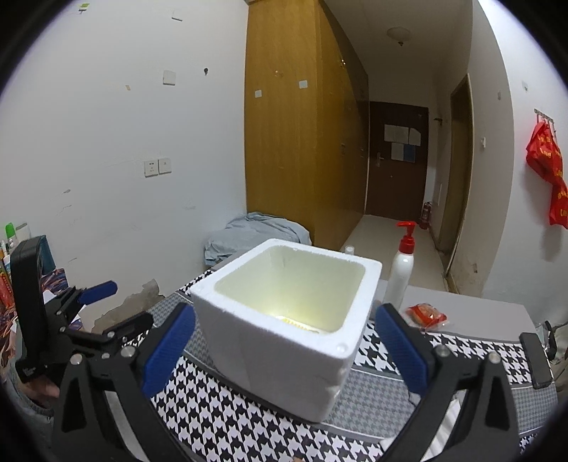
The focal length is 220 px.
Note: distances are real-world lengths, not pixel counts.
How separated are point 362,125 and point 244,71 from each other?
1995 millimetres

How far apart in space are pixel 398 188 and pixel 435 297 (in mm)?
3438

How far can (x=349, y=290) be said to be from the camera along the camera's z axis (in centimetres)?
29.3

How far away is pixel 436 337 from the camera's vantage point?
315mm

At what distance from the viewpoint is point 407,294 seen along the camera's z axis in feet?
1.475

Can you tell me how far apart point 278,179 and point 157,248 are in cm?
94.2

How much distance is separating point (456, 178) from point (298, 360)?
2.818 meters

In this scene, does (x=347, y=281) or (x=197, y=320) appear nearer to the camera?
(x=347, y=281)

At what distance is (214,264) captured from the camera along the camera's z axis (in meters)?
1.322

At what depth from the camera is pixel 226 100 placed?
125.7 centimetres

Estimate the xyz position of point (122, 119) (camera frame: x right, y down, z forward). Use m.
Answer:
(-0.781, -0.592, 0.704)

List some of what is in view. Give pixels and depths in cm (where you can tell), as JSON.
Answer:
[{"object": "black phone", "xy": [535, 359]}, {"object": "red snack packet", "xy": [427, 314], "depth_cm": 35.0}]

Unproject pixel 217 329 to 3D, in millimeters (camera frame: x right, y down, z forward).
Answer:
(-71, 94, 212)

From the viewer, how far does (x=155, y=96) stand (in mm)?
812

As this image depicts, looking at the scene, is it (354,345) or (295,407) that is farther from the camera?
(295,407)

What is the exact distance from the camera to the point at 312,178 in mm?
1396

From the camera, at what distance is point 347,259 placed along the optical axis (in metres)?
0.286
